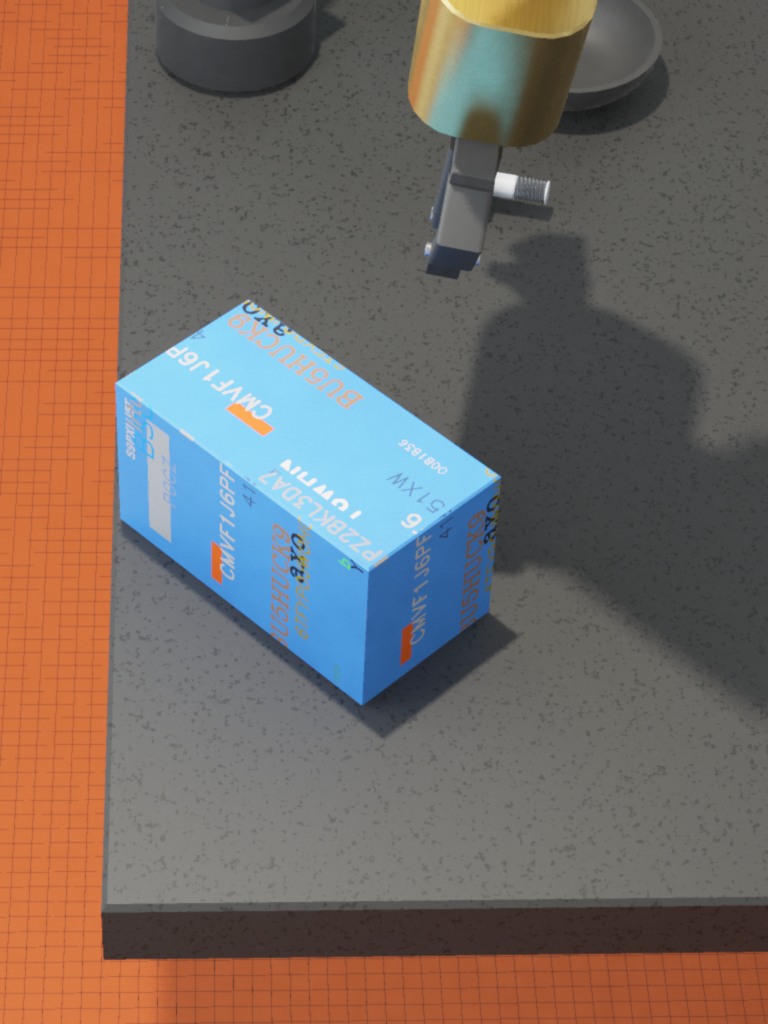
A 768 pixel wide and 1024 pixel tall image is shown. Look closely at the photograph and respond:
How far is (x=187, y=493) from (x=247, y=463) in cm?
3.8

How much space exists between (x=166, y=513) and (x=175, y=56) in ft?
0.915

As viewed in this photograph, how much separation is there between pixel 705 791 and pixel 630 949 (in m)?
0.060

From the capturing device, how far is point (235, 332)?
1.074 meters

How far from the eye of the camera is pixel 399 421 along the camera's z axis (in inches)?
41.16

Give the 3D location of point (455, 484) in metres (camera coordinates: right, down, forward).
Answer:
(0.024, -0.009, 1.025)

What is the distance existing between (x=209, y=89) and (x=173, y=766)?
1.214ft

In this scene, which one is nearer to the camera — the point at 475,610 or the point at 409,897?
the point at 409,897

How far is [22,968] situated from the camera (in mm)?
1796

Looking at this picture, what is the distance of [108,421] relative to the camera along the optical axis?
212.5 cm

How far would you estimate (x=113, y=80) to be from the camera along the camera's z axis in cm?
239.7

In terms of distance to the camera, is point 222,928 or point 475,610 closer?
point 222,928

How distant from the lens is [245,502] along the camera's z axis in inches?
40.61

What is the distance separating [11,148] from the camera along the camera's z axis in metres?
2.333

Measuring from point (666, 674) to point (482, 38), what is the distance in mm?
241

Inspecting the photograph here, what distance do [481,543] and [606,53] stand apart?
338mm

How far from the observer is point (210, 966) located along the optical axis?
180.2 cm

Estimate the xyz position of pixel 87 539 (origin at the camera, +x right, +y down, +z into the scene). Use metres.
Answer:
(-0.201, 0.019, 2.044)

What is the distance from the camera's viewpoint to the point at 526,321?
118.8cm

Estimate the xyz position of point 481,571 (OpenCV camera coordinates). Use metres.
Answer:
(0.034, 0.021, 1.057)
